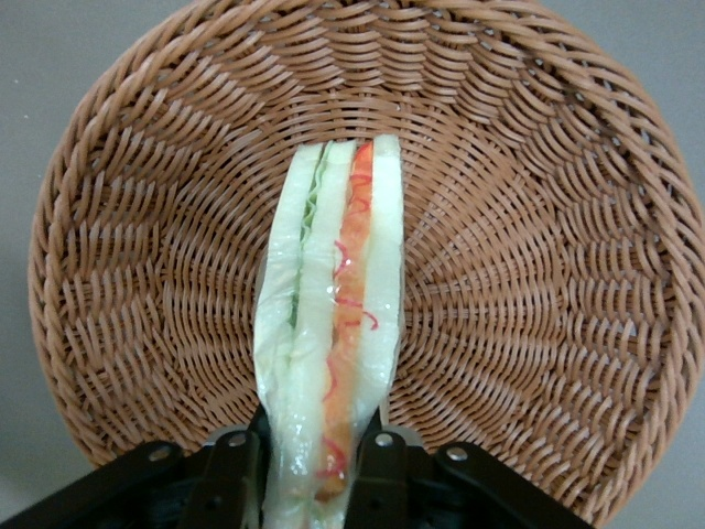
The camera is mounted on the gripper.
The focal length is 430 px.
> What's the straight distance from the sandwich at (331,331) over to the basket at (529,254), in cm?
approximately 12.4 centimeters
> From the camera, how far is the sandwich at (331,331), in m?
approximately 0.136 meters
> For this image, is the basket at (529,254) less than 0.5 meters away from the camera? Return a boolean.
true
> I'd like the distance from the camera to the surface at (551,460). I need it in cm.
approximately 21.3 centimeters
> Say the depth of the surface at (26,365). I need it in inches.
approximately 10.2 inches
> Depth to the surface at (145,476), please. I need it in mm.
approximately 101 millimeters
